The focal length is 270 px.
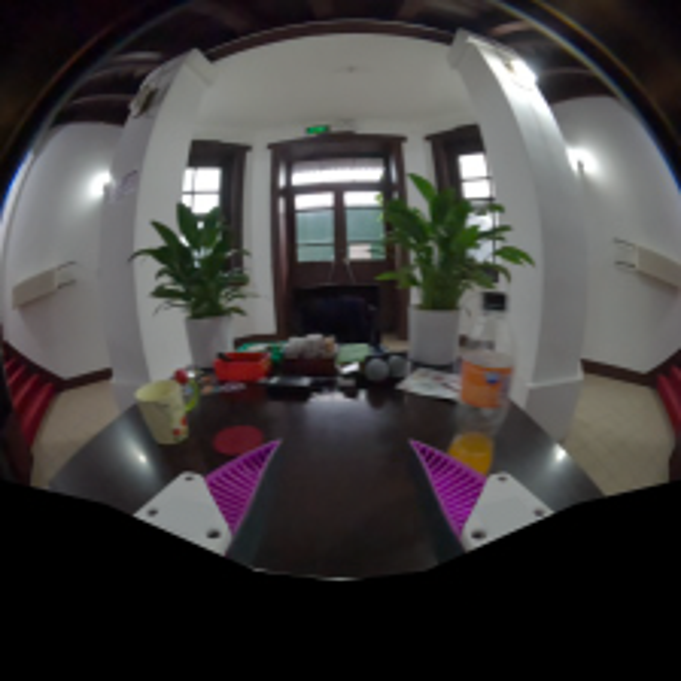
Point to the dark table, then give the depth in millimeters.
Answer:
[342,512], 273 millimeters

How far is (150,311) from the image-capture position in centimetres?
116.5

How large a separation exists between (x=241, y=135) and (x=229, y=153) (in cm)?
36.7

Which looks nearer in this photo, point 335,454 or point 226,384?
point 335,454

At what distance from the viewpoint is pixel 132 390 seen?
116.8 cm

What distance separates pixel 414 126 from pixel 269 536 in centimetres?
424.9

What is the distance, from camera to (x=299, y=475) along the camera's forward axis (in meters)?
0.338

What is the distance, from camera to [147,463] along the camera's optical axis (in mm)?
307

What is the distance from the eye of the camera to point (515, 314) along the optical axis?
1245 mm

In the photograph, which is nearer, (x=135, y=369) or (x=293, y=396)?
(x=293, y=396)

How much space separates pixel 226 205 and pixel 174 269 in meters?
3.082

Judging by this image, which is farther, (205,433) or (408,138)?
(408,138)

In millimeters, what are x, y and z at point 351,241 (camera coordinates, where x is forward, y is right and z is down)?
(3634, 128, -1394)

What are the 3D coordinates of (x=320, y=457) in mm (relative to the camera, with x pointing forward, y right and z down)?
(380, -33, 182)

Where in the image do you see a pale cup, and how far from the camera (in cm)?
(165, 408), 33.8 cm

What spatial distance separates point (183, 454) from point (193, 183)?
3545 millimetres

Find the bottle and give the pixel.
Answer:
(481,390)

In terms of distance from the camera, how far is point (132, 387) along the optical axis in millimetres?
1163

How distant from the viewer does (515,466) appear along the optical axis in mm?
313

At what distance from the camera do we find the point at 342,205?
3.467 metres
